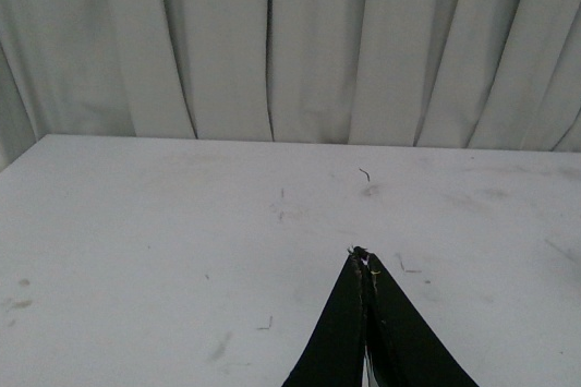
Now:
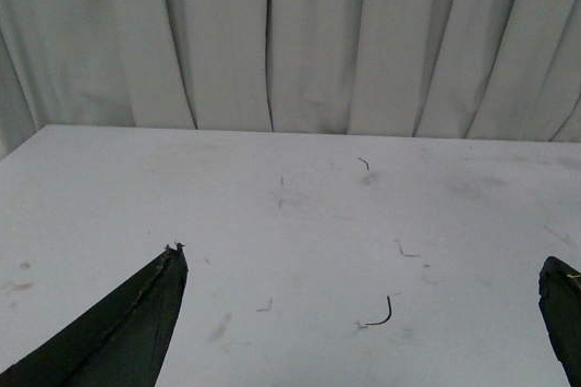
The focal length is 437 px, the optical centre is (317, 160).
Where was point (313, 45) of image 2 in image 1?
[313, 56]
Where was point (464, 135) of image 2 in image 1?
[465, 145]
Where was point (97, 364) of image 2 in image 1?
on the gripper
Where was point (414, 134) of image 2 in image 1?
[415, 144]
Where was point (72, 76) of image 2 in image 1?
[72, 87]
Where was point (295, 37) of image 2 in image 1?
[296, 48]
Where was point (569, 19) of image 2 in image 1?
[571, 30]
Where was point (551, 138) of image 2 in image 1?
[552, 149]
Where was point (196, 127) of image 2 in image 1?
[196, 136]
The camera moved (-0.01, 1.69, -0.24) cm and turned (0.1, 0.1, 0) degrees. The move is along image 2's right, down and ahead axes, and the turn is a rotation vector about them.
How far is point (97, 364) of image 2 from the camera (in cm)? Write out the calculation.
Match in image 1: it moves with the camera, so can't triangulate
Estimated depth ≈ 6.8 cm
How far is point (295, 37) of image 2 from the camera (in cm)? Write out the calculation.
Match in image 1: (296, 48)
Lens distortion: small
Without the rotation = (296, 48) rotated by (-0.1, -0.1, 0) degrees = (295, 49)
Disparity in y = 49 − 37 = 12 px
Pixels from centre = 49 − 160 = -111 px
Depth = (focal length × move down − pixels from centre × move ahead) ÷ disparity = (437 × 1.69 − (-111) × (-0.24)) ÷ 12 = (738.53 − 26.64) ÷ 12 = 711.89 ÷ 12 = 59.3 cm
